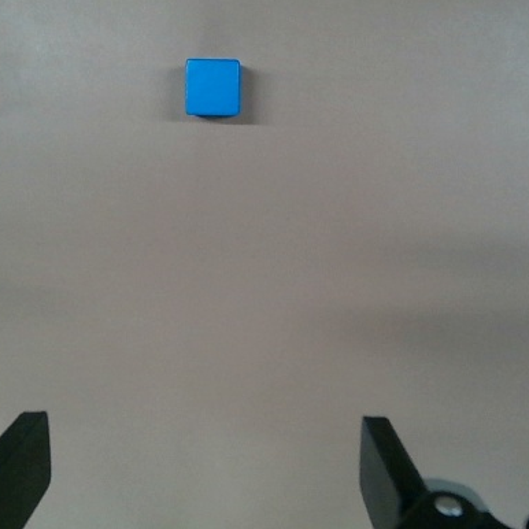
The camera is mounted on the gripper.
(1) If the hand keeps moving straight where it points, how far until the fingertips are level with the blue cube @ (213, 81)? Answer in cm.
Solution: 33.3
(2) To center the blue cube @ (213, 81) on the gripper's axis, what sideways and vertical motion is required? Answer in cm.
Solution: left by 1.6, up by 16.0
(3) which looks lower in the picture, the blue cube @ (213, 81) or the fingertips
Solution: the fingertips
